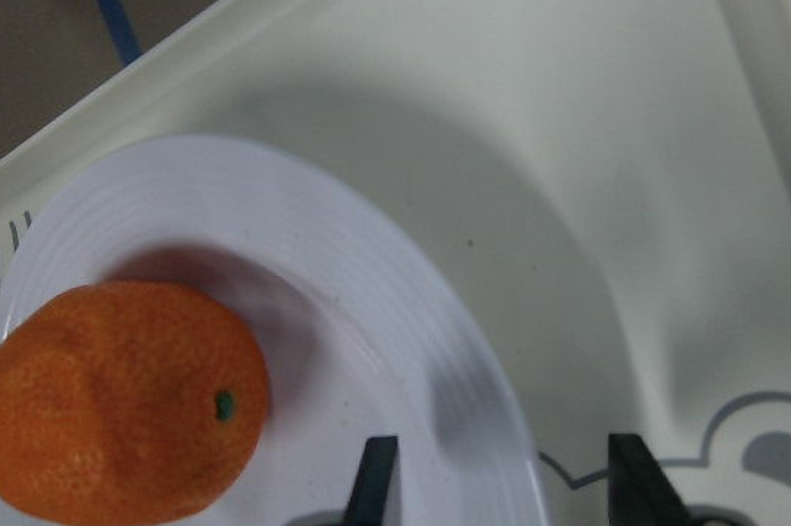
TCP correction for the plate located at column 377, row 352 (cm; use signs: + is right and down): [-3.5, -1.8]
forward end effector travel left to the orange (cm): 1.9
the orange horizontal offset from tool tip (cm; use signs: + is right): -9.8
the plate forward separation from the jaw tips along the gripper's pointing direction (cm): 4.2
Image up/down needed from the gripper's centerline for the orange: up
